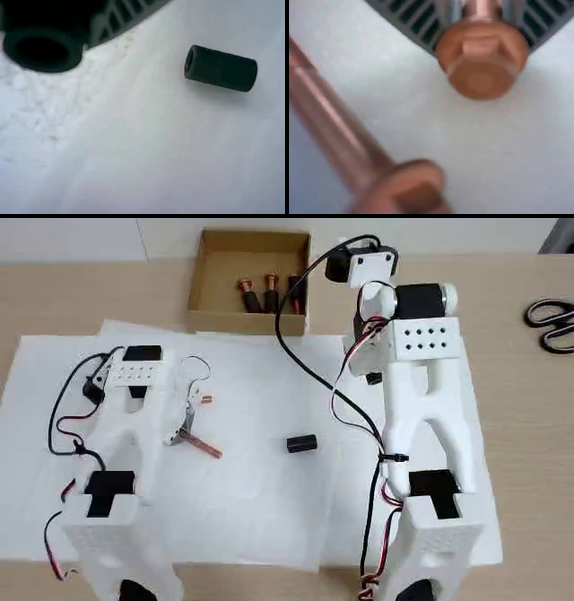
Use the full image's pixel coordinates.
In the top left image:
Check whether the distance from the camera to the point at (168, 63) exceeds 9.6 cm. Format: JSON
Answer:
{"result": true}
